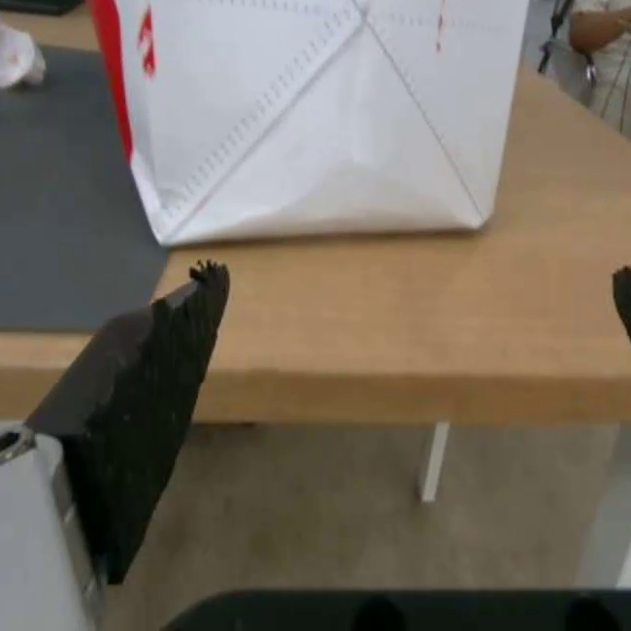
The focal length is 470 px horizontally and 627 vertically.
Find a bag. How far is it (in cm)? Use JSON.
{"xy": [307, 79], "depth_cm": 23.9}
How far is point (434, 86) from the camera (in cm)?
25.7
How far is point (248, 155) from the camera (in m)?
0.245
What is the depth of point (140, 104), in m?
0.239
